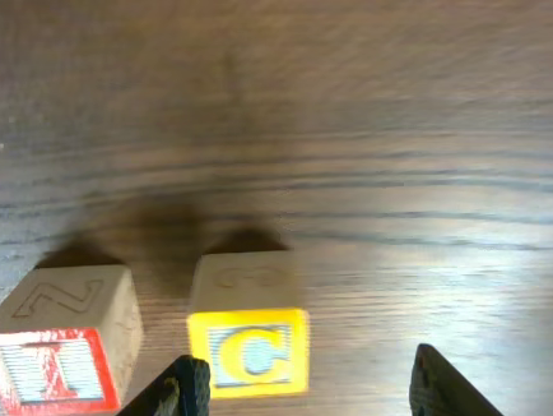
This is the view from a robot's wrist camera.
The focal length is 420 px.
To aim at the cube at (57,338), where should the TCP go, across and up or down (inches)? A rough figure will do.
2 inches to the left and 0 inches up in the tool frame.
